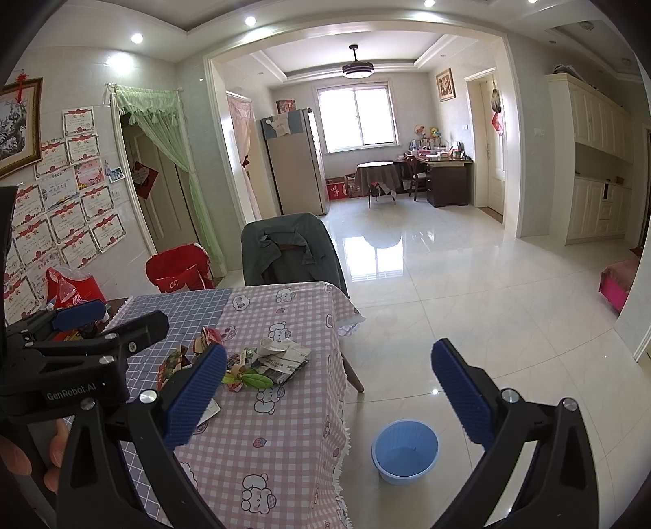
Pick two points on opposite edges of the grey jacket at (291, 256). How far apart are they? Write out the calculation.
Physical size ~ 54.8 cm
Opposite edges: (242, 260), (336, 253)
Apparent size = sqrt((336 - 242)**2 + (260 - 253)**2) = 94 px
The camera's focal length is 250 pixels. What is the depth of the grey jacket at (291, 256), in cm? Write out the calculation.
Distance = focal length * physical size / apparent size = 250 * 54.8 / 94 = 145.7 cm
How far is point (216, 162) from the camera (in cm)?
217.7
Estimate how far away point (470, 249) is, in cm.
231.8
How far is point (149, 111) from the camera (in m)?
1.372
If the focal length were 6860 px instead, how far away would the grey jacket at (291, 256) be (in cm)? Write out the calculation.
Distance = focal length * physical size / apparent size = 6860 * 54.8 / 94 = 3999.2 cm
